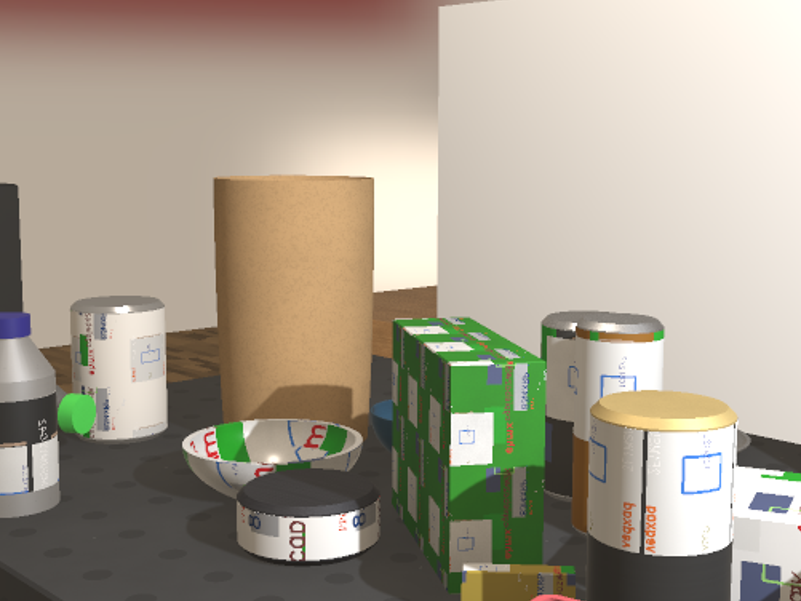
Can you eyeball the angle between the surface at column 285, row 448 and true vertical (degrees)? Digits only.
42
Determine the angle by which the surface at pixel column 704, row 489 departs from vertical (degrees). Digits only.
0
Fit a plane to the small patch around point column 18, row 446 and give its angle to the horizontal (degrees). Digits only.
90
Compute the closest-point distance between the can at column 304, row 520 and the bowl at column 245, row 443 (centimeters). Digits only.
1.2
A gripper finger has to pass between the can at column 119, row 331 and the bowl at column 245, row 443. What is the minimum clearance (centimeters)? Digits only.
10.8
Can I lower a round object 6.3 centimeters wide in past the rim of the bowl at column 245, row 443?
yes
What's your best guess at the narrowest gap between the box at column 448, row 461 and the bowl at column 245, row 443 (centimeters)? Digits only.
3.0
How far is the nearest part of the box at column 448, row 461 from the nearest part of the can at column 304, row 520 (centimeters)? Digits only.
2.0
